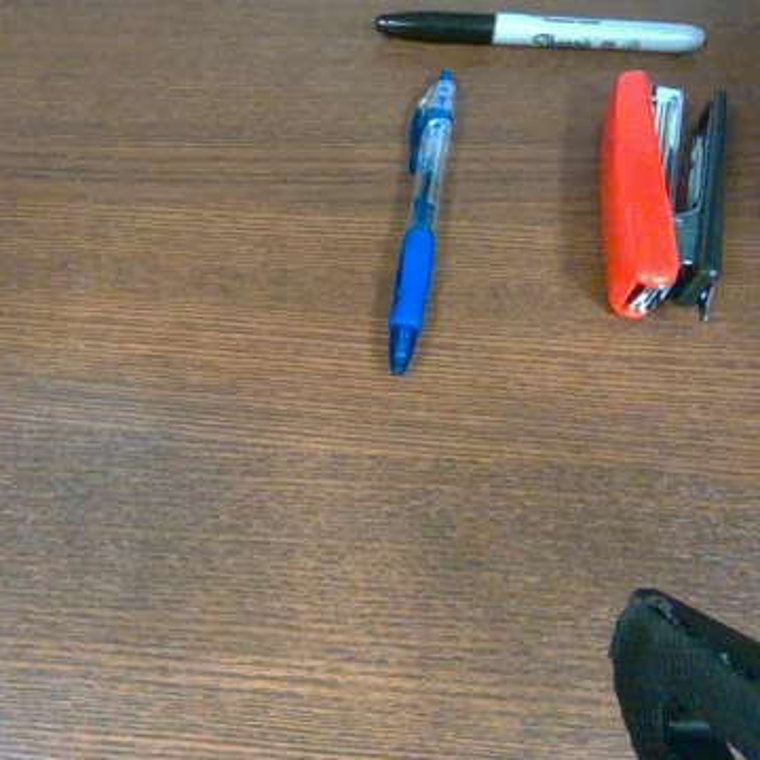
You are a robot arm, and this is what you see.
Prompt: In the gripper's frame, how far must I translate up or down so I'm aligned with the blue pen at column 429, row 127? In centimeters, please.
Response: up 4.4cm

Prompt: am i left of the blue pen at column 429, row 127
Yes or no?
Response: yes

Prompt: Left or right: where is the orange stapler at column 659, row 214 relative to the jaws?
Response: right

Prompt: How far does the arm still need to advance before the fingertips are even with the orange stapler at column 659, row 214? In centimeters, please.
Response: around 15.7cm

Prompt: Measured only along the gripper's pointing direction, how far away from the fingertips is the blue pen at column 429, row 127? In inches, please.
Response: around 8.4in

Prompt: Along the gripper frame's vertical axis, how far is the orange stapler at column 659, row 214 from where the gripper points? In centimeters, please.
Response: up 2.3cm

